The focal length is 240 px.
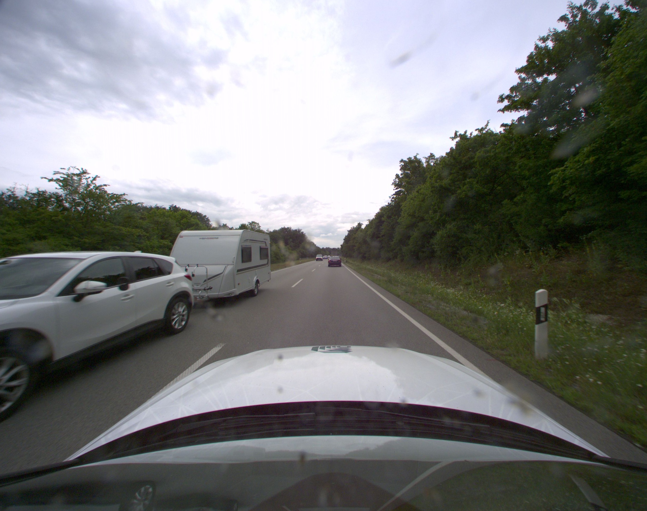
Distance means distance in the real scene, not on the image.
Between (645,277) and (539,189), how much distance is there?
5.28 metres

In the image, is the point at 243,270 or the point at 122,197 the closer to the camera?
the point at 243,270

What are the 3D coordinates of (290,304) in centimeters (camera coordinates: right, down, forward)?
(-118, 156, 759)

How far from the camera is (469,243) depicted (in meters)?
13.6

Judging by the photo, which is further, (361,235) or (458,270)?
(361,235)

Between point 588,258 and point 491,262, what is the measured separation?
12.6 ft

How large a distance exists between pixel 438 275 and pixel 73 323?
15711 mm

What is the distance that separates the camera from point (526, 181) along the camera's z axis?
32.7 ft

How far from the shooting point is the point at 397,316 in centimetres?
595

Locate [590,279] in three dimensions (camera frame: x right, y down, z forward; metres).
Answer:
(7.60, 0.74, 7.00)

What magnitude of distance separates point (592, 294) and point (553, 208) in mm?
4209

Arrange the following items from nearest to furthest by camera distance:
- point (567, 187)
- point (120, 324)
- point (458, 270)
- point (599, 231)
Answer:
point (120, 324) < point (567, 187) < point (599, 231) < point (458, 270)

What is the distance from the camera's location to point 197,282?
563cm

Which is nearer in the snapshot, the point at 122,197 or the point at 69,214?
the point at 69,214

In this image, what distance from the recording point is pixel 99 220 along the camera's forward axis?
2365 cm

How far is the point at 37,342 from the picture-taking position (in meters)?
2.90

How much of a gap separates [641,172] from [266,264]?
1167 cm

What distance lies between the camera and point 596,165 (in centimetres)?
674

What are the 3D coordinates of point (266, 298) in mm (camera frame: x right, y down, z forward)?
(-2243, 1601, 8836)

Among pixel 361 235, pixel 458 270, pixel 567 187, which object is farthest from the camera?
pixel 361 235

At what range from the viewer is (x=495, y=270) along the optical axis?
440 inches

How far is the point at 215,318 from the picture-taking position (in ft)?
19.7

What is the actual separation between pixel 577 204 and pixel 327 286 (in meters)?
10.1
